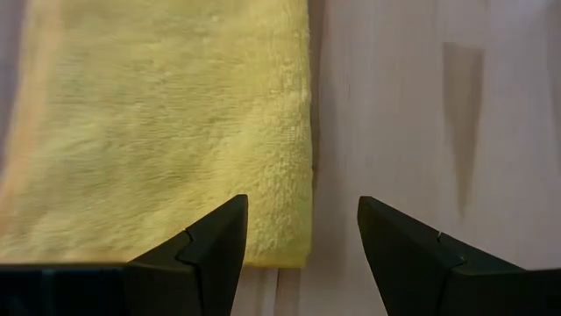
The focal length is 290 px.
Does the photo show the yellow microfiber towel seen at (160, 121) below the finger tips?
nope
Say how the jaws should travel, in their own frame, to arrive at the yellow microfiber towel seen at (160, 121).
7.7 cm to the left, 2.3 cm up and 5.5 cm forward
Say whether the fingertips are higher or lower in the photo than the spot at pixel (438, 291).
higher
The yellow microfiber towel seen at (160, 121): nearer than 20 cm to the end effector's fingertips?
yep
